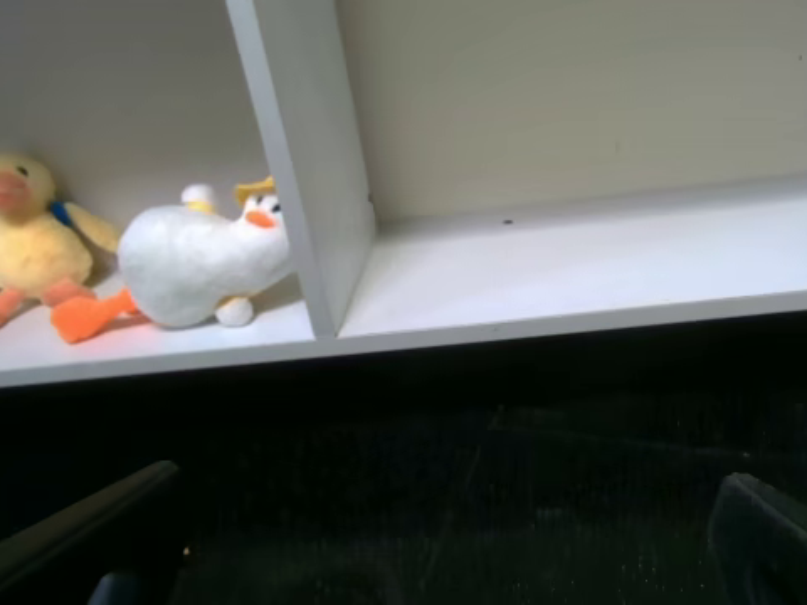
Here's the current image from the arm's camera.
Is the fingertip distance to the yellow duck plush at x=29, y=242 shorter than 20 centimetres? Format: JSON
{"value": false}
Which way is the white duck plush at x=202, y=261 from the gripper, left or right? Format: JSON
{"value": "left"}
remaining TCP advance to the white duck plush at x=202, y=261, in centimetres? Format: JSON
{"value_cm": 22.6}
